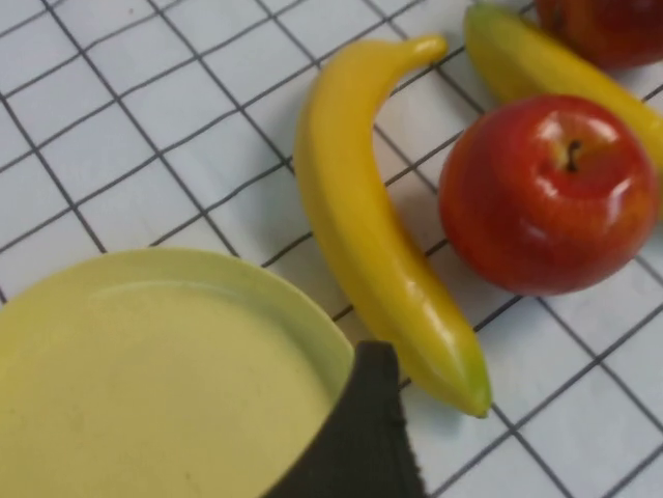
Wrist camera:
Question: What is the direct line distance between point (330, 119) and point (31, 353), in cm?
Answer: The distance is about 16.4 centimetres.

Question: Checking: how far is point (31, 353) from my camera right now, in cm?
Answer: That's 27.1 centimetres.

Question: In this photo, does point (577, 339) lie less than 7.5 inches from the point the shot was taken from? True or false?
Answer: False

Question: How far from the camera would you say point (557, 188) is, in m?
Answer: 0.216 metres from the camera.

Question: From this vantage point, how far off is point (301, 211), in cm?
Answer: 29.7 centimetres from the camera.

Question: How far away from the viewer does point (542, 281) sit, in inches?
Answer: Close to 9.0 inches.

